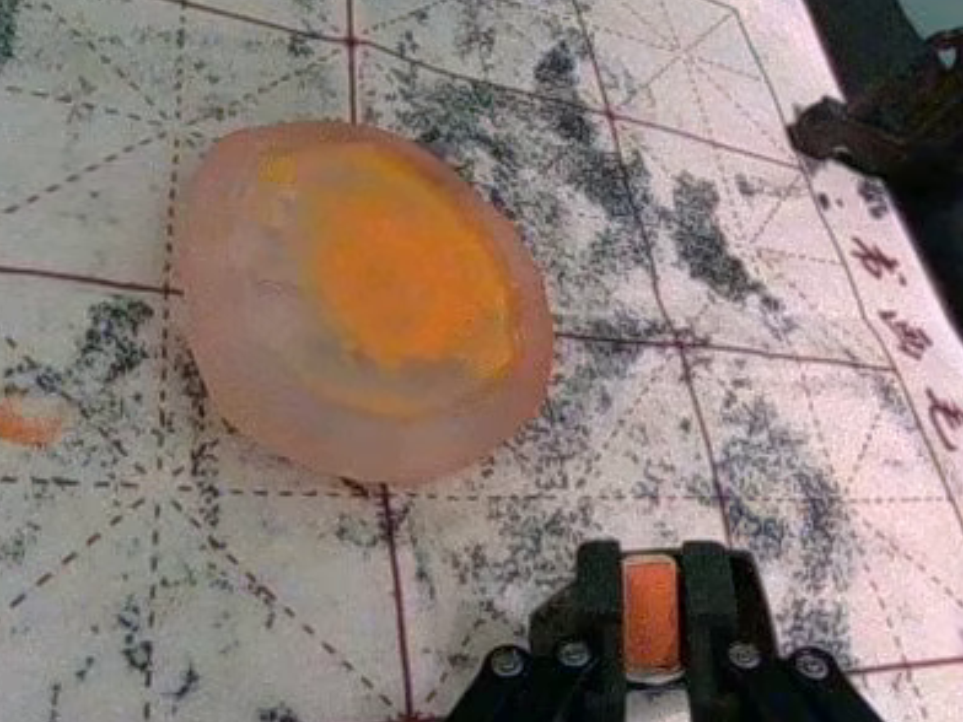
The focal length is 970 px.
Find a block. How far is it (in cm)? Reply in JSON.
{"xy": [654, 605], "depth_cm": 15.8}
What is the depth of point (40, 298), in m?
0.207
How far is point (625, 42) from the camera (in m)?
0.391
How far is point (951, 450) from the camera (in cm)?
34.4
